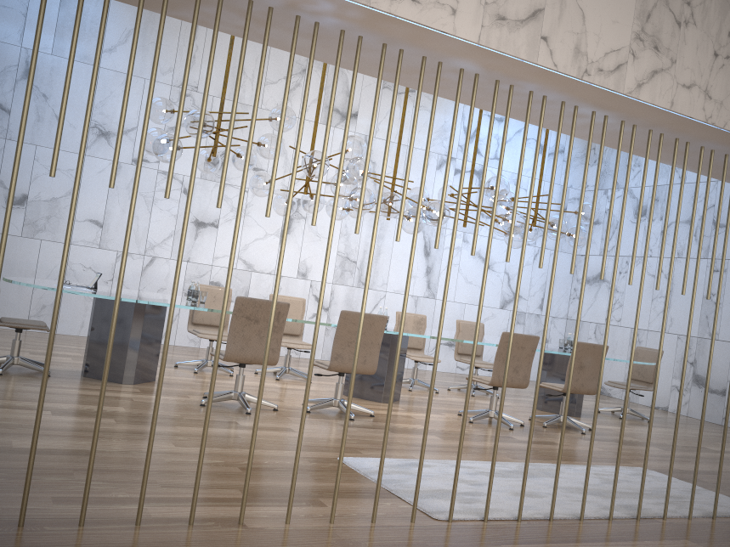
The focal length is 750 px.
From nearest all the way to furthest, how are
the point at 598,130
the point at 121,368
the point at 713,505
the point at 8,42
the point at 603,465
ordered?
the point at 598,130 → the point at 713,505 → the point at 603,465 → the point at 121,368 → the point at 8,42

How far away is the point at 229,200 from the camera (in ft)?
37.4

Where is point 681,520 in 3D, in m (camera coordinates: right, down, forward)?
(2.09, 1.63, 4.95)

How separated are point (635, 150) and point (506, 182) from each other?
9.82 ft

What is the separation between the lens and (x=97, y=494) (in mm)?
3744

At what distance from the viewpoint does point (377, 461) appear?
5314 millimetres

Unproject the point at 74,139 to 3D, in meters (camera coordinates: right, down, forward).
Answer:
(-4.00, -1.84, 10.40)

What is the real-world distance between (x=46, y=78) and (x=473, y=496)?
8.46 meters

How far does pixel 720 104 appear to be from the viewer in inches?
180

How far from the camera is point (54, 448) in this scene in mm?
4496

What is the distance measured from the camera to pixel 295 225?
1190 centimetres

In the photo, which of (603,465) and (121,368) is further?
(121,368)

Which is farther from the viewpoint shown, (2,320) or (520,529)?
(2,320)

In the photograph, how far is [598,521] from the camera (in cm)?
463

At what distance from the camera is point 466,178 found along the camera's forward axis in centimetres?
1331

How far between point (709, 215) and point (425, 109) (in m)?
4.92

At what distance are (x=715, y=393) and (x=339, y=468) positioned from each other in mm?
9332

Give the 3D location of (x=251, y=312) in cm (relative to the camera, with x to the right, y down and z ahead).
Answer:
(-98, 33, 653)

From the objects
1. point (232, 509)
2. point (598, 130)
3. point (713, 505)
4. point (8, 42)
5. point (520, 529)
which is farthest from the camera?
point (8, 42)

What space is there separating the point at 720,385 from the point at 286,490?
9.11 m

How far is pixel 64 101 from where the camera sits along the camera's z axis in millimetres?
3176

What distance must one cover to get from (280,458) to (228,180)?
23.0ft

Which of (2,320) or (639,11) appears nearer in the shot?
(639,11)
